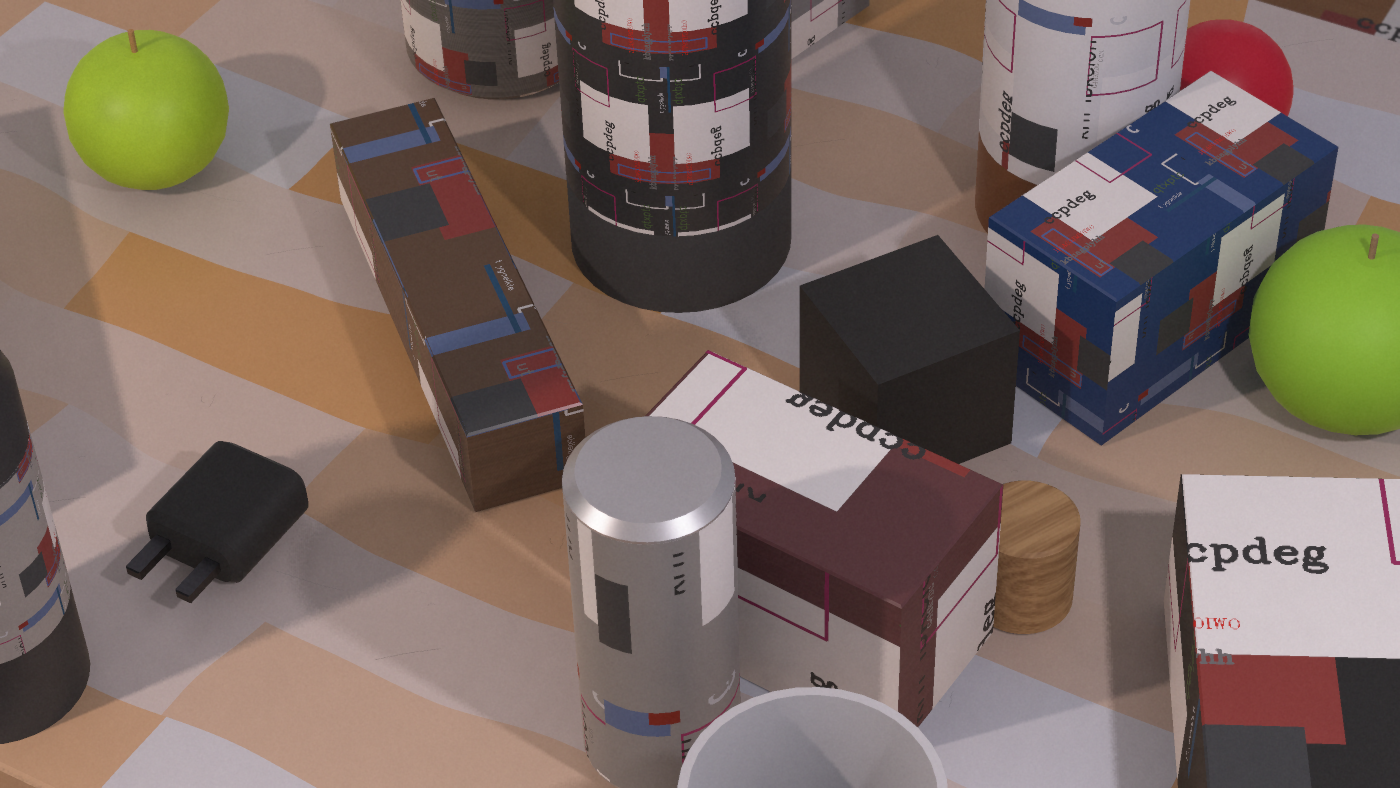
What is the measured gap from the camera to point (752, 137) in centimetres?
108.9

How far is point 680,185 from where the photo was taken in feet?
3.581

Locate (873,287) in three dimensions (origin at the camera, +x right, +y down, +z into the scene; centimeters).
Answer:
(6.3, -3.9, 106.0)

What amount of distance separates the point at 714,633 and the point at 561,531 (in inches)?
5.91

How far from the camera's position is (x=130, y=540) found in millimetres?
1060

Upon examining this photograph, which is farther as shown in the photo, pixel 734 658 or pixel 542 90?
pixel 542 90

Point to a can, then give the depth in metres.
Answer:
[652,593], 0.895 metres

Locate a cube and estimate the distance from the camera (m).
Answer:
(913, 350), 1.037 m

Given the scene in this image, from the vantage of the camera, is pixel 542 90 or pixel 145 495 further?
pixel 542 90

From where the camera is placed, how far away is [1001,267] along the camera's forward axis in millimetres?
1072

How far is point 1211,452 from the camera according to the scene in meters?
1.078

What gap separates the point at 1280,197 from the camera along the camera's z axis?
107.4 centimetres

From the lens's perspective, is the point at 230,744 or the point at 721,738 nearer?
the point at 721,738

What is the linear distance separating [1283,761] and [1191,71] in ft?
1.169

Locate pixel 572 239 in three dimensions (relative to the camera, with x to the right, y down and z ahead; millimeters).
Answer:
(-50, -61, 1156)

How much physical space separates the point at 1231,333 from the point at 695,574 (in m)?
0.303

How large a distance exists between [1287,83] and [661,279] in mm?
263

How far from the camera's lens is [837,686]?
3.204 ft

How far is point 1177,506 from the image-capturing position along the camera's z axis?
98.9cm
